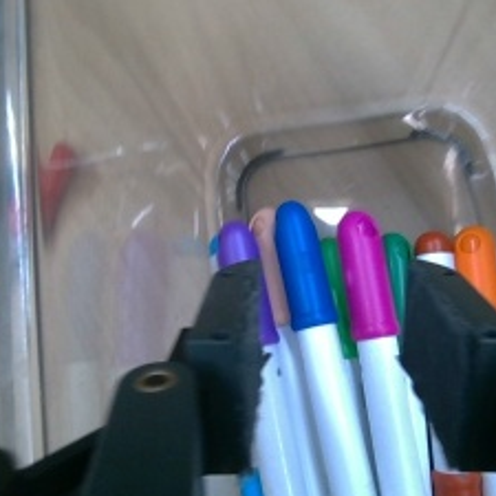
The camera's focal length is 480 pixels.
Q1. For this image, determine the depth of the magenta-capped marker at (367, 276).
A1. approximately 17.2 centimetres

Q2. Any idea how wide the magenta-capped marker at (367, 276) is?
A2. approximately 1.5 centimetres

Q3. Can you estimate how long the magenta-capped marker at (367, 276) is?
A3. approximately 4.6 centimetres

